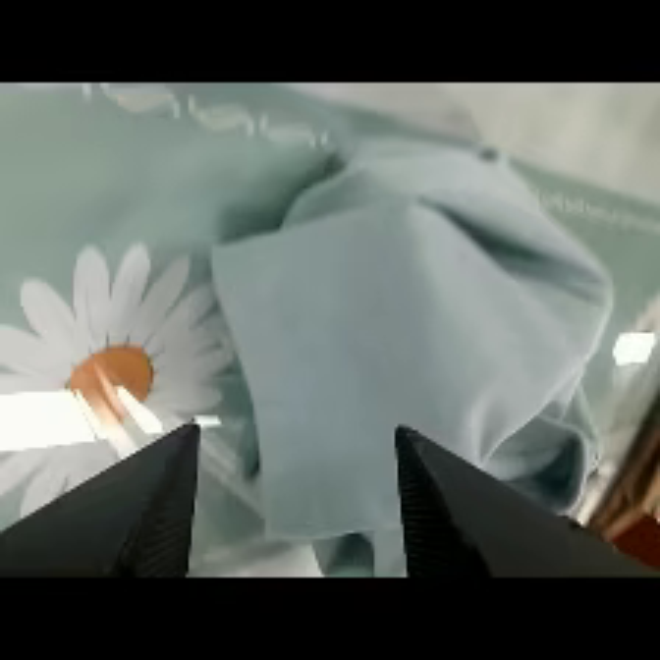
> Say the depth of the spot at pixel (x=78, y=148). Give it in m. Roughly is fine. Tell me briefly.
From the viewpoint of this photo, the spot at pixel (x=78, y=148) is 0.23 m away.
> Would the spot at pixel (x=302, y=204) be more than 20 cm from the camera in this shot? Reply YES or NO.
YES.
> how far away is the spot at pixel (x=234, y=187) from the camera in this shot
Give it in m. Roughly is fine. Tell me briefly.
The spot at pixel (x=234, y=187) is at a depth of 0.28 m.
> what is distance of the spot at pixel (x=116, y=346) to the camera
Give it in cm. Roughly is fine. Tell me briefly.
The spot at pixel (x=116, y=346) has a depth from the camera of 27 cm.
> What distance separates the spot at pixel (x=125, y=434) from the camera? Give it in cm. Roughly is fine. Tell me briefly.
From the viewpoint of this photo, the spot at pixel (x=125, y=434) is 29 cm away.
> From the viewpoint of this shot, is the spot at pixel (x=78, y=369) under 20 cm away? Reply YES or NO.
NO.
